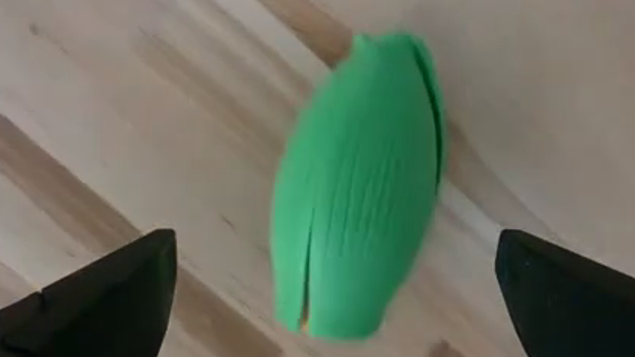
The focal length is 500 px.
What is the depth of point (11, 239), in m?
0.187
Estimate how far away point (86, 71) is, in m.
0.176
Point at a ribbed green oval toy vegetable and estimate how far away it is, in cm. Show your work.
Location: (363, 159)
Edge pixels: (319, 336), (394, 34)
Size in pixels = √((394 − 319)² + (336 − 34)²) = 311 px
Physical size ≈ 9.4 cm
Distance = focal length × physical size ÷ size in pixels = 500 × 9.4 ÷ 311 = 15.1 cm
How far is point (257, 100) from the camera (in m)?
0.184
